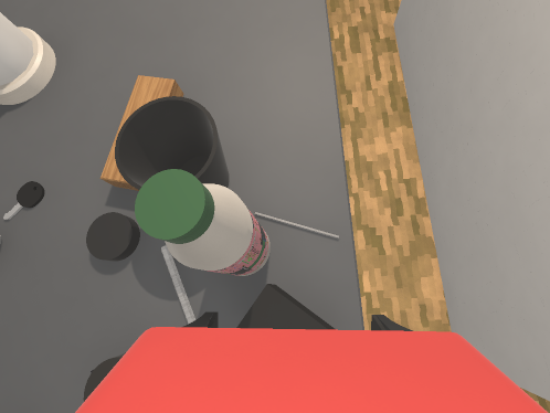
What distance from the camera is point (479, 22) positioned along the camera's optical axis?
2.045 ft

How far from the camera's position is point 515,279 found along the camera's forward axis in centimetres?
57.2

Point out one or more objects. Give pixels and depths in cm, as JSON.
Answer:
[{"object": "cap", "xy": [113, 236], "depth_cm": 26.3}, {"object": "key", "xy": [27, 198], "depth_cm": 29.4}, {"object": "bottle", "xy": [191, 213], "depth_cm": 12.0}, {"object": "cup", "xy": [170, 143], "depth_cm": 25.7}]

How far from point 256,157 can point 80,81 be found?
0.735 ft

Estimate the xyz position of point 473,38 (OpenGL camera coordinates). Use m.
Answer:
(0.433, 0.368, -0.650)

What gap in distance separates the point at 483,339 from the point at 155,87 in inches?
33.09

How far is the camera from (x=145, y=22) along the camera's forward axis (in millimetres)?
342

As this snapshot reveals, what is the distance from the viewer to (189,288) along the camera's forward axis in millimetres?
258

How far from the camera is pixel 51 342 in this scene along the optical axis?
258 millimetres

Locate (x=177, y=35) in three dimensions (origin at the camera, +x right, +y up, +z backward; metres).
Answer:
(-0.109, 0.191, -0.332)

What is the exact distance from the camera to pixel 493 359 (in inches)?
26.00

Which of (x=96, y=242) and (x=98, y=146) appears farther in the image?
(x=98, y=146)

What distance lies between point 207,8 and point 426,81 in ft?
2.555

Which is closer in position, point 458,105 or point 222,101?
point 222,101

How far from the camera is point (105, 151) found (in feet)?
0.994

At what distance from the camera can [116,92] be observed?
32.1 cm

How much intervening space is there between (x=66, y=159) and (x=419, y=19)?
103.5cm

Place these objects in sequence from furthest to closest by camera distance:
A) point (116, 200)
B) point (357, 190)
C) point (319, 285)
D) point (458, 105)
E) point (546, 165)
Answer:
1. point (357, 190)
2. point (458, 105)
3. point (546, 165)
4. point (116, 200)
5. point (319, 285)
